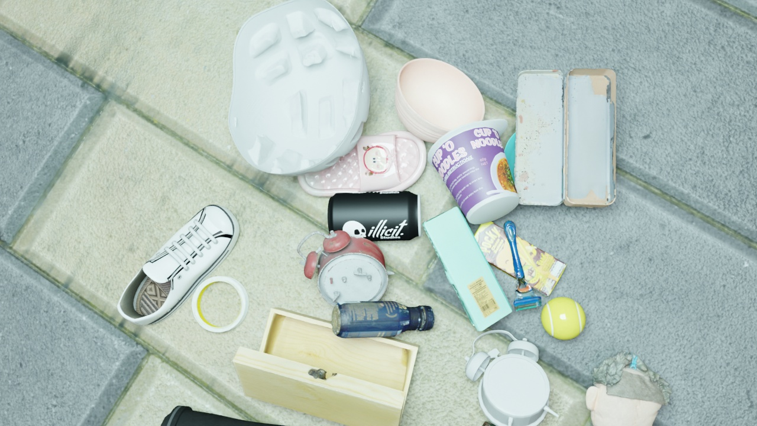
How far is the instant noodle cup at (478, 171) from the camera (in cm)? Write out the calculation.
Edge pixels: (464, 125), (479, 224)
Physical size ~ 15.3 cm
Size in pixels = sqrt((479 - 464)**2 + (224 - 125)**2) = 100 px
Focal length ~ 540 px
Depth = focal length * physical size / size in pixels = 540 * 15.3 / 100 = 82.6 cm
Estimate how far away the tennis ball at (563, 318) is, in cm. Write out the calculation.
Edge pixels: (540, 318), (586, 319)
Physical size ~ 7.0 cm
Size in pixels = sqrt((586 - 540)**2 + (319 - 318)**2) = 46 px
Depth = focal length * physical size / size in pixels = 540 * 7.0 / 46 = 82.2 cm
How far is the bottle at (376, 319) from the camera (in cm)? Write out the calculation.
Edge pixels: (331, 320), (434, 317)
Physical size ~ 16.0 cm
Size in pixels = sqrt((434 - 331)**2 + (320 - 317)**2) = 103 px
Depth = focal length * physical size / size in pixels = 540 * 16.0 / 103 = 83.9 cm
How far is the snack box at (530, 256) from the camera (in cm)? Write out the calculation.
Edge pixels: (475, 232), (558, 281)
Physical size ~ 15.5 cm
Size in pixels = sqrt((558 - 475)**2 + (281 - 232)**2) = 96 px
Depth = focal length * physical size / size in pixels = 540 * 15.5 / 96 = 87.2 cm
